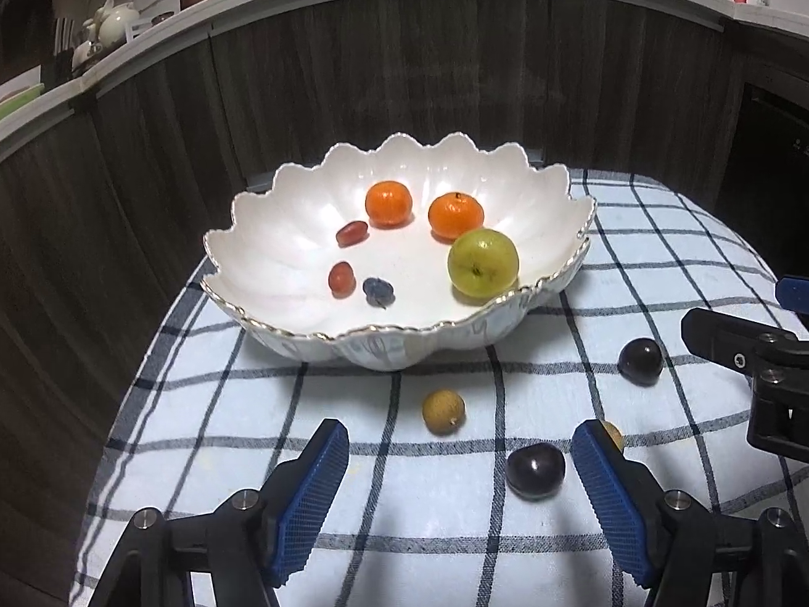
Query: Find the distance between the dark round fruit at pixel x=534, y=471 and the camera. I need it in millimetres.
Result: 162 millimetres
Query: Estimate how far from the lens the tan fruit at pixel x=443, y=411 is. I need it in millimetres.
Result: 191 millimetres
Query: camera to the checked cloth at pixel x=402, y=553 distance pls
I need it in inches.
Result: 6.0 inches
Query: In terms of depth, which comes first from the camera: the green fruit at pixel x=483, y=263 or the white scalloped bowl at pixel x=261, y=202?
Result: the green fruit
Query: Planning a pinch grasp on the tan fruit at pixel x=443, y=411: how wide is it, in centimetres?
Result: 2.3 centimetres
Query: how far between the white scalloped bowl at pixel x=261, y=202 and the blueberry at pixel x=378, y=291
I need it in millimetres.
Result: 152 millimetres
